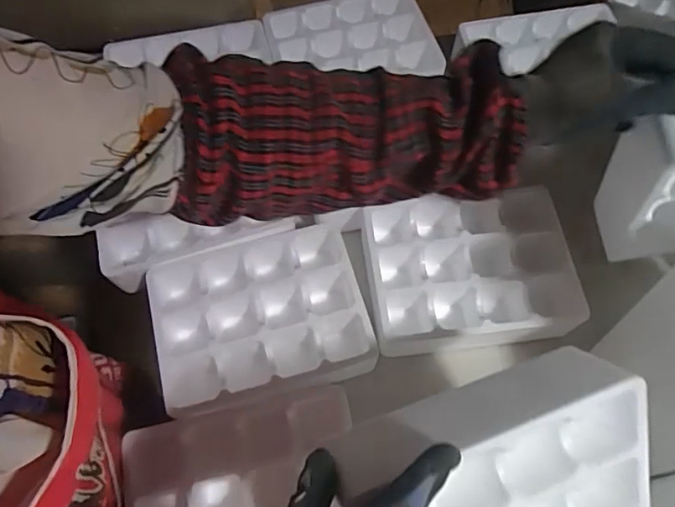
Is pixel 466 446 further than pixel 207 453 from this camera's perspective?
No

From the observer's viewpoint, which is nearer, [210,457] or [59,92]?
[59,92]

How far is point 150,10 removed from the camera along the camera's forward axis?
2.719 feet

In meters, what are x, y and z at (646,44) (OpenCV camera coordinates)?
(0.219, -0.148, 0.373)

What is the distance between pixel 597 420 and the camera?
0.38 meters

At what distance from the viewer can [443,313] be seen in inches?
26.72

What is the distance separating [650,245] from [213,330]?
0.49 m

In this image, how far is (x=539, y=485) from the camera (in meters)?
0.37

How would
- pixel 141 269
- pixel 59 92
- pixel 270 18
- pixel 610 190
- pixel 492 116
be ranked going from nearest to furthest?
pixel 59 92 < pixel 492 116 < pixel 610 190 < pixel 141 269 < pixel 270 18

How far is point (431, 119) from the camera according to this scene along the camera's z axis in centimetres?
34.6

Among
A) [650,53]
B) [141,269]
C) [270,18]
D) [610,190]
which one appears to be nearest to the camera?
[650,53]

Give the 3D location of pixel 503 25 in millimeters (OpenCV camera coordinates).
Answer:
(260, -357, 822)

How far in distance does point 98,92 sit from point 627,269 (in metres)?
0.66

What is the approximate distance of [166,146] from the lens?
0.32 metres

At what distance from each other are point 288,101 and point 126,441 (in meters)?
0.41

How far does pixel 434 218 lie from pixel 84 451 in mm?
523

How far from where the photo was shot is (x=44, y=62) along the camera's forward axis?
0.27 m

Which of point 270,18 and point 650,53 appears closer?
point 650,53

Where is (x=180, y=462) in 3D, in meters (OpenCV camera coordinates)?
(-0.165, 0.220, 0.548)

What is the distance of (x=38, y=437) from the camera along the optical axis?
0.25 meters

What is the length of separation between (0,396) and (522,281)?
53.6 centimetres

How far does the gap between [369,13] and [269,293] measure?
48.8 centimetres

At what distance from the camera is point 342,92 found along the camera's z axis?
35.7cm
